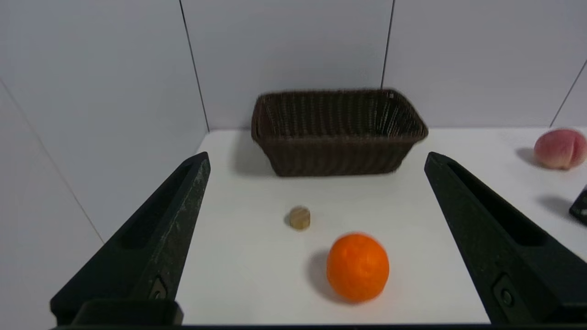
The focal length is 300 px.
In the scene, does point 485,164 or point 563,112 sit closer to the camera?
point 485,164

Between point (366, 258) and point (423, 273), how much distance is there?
0.115 meters

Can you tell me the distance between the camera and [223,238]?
0.449 metres

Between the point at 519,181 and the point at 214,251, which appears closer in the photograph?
the point at 214,251

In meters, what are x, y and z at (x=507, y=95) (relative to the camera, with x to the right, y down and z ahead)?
(0.453, -0.141, 0.612)

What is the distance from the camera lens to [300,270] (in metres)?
0.399

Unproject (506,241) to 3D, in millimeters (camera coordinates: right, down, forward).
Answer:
(55, 20, 75)

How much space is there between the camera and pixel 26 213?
0.900 ft

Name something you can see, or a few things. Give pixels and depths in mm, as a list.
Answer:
- orange (357, 267): 321 mm

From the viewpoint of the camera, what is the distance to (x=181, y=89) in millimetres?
567

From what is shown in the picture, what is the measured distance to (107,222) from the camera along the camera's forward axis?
1.232 feet

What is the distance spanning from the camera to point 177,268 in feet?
0.281

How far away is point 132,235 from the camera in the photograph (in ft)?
0.257

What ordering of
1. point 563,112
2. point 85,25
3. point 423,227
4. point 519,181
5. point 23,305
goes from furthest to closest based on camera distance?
point 563,112 > point 519,181 > point 423,227 > point 85,25 > point 23,305

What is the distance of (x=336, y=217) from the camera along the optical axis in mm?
472

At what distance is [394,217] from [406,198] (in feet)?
0.170

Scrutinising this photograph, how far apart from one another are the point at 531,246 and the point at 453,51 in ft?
1.988

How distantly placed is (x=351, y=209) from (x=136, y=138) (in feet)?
1.142
